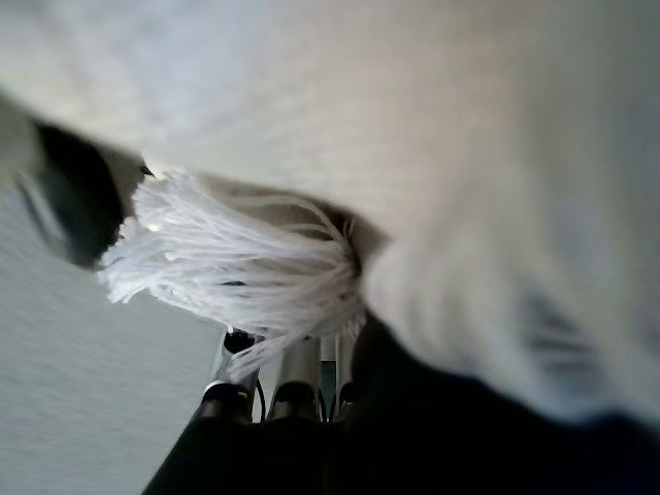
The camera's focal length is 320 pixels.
- Let me know how far beyond the point at (37, 221) the point at (192, 404) sits along the viewing direction.
- The point at (192, 404) is 7.0 cm farther back.
- Say how far the point at (37, 221) is from the point at (124, 306).
- Best guess: 10.0 cm.
- I'd like the distance from the camera to the point at (124, 306).
- 30.0 cm, roughly.
